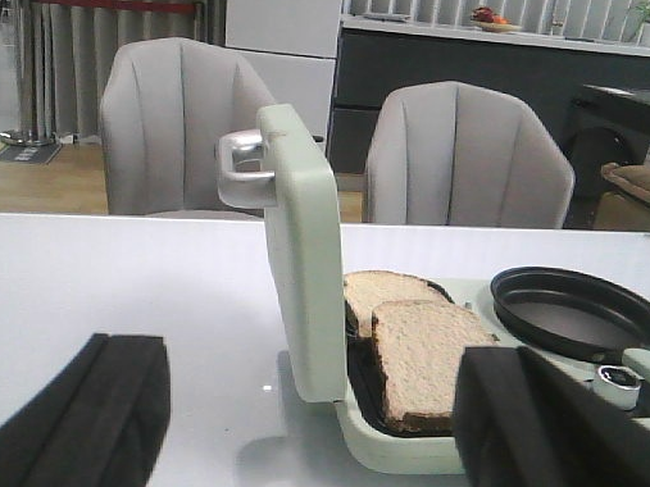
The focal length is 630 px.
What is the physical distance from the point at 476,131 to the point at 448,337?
1.05 metres

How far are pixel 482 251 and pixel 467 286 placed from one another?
0.877 ft

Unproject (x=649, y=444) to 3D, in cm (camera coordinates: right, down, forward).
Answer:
(4.0, 2.5, 7.9)

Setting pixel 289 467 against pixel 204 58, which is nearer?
pixel 289 467

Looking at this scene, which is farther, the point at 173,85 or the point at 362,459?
the point at 173,85

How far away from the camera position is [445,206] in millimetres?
1495

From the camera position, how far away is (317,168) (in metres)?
0.37

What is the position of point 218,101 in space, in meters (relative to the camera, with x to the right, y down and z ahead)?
(-0.291, -0.388, 1.715)

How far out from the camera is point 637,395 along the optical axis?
494 mm

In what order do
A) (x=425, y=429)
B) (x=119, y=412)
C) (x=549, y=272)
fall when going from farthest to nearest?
1. (x=549, y=272)
2. (x=425, y=429)
3. (x=119, y=412)

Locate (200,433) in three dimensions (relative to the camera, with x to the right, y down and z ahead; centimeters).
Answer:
(-9.9, 15.1, 50.3)

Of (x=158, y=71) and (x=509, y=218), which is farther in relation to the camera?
(x=158, y=71)

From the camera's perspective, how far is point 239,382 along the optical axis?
57.0 centimetres

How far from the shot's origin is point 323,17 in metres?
3.10

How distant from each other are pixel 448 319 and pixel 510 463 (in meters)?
0.45

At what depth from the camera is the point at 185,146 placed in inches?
68.10

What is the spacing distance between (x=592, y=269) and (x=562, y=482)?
0.90 meters

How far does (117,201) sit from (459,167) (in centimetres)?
86.3

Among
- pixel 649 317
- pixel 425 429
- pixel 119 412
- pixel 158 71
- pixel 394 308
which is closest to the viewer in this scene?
pixel 119 412

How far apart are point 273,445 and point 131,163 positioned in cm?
125.0

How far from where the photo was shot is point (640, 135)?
6.817ft

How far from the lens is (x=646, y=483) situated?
7.1 centimetres

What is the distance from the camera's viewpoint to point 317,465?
0.48 meters
